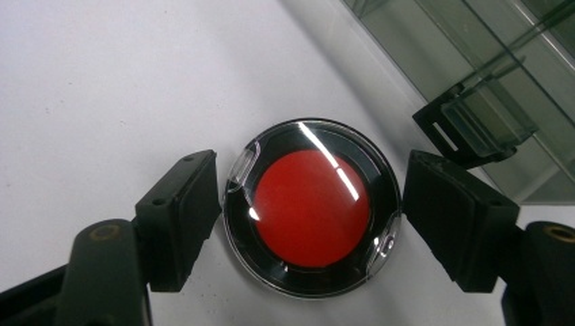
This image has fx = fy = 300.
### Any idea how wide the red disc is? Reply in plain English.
I'd say 40 millimetres.

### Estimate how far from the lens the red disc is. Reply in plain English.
Close to 102 millimetres.

